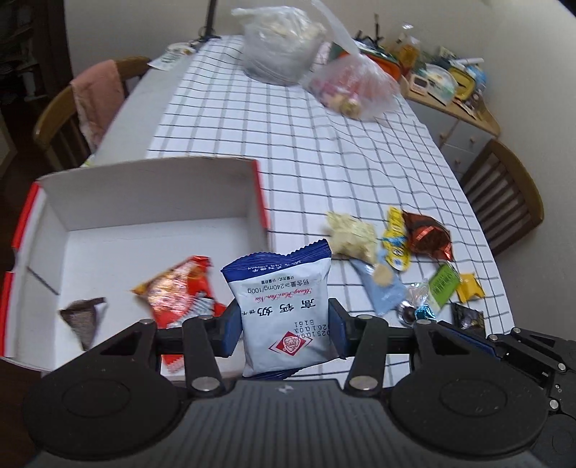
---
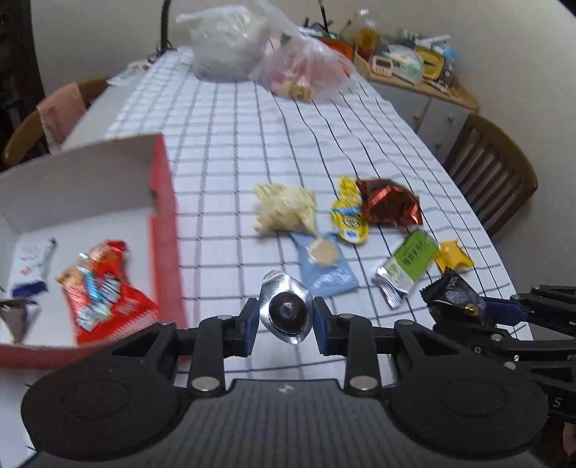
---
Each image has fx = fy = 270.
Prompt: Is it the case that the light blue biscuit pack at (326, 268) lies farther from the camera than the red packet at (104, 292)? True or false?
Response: True

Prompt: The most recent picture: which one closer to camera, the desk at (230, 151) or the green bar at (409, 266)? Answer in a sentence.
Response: The green bar sits closer.

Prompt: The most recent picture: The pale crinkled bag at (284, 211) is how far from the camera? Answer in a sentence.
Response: That's 29.4 cm.

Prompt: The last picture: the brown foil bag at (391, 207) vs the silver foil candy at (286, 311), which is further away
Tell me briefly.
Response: The brown foil bag, I'd say.

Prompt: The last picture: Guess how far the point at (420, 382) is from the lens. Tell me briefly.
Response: Roughly 5.5 cm from the viewpoint.

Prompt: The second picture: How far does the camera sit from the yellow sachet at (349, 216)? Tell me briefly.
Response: Maybe 34.1 cm.

